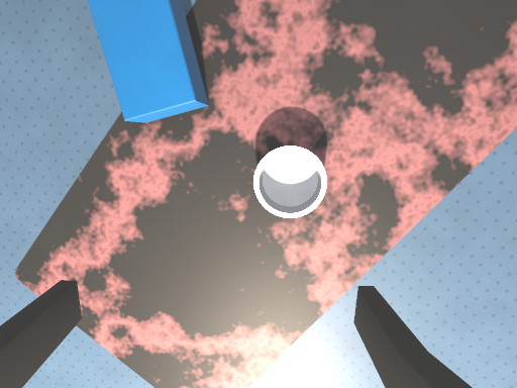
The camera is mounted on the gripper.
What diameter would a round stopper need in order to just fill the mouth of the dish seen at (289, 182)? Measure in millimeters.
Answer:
43
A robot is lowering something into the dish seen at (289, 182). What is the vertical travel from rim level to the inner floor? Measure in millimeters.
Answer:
16
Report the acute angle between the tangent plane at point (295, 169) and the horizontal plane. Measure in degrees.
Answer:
0
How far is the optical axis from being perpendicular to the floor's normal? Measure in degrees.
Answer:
77
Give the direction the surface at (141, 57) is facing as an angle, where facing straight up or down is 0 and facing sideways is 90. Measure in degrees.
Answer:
0
